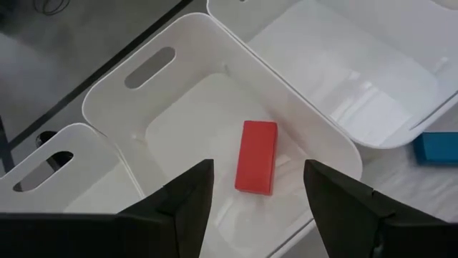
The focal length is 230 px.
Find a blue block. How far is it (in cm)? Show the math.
Pixel: (436, 146)
Edges: (435, 132), (435, 165)
Apparent size = 165 - 132 = 33 px
Real size ≈ 2.7 cm
Depth = focal length · real size / apparent size = 230 · 2.7 / 33 = 18.8 cm
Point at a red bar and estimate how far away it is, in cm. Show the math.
Pixel: (255, 155)
Edges: (253, 193), (259, 120)
Apparent size = √((259 - 253)² + (193 - 120)²) = 73 px
Real size ≈ 6.3 cm
Depth = focal length · real size / apparent size = 230 · 6.3 / 73 = 19.8 cm
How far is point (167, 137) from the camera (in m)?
0.260
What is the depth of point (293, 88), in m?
0.157
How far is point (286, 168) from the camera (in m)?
0.218
